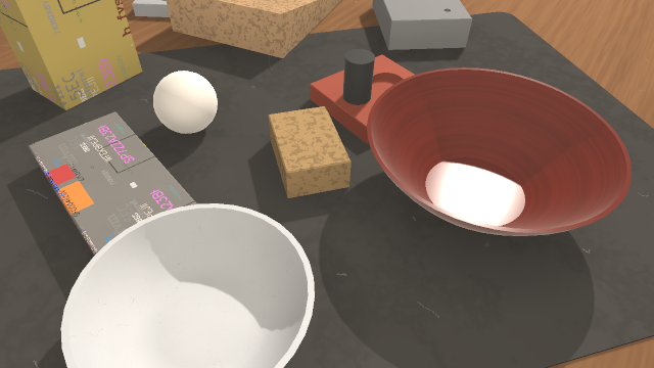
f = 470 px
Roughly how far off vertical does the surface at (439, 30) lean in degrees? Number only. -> 0
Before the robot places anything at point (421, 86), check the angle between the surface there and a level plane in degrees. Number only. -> 57
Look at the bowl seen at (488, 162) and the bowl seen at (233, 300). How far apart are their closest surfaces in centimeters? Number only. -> 5.7
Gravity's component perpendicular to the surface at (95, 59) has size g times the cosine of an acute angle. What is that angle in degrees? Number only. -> 90
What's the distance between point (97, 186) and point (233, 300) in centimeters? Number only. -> 10.8
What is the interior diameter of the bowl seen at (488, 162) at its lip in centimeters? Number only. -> 13.8
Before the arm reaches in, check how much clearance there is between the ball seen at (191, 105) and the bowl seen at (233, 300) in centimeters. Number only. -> 8.7
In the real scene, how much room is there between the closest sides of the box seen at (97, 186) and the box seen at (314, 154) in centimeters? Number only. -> 5.3
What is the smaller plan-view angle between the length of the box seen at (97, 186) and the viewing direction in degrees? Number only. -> 41
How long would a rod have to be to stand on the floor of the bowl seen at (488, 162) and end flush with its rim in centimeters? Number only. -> 4.4
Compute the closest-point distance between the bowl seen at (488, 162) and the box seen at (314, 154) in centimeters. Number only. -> 2.0
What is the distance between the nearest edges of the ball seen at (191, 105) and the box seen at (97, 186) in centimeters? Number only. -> 1.9
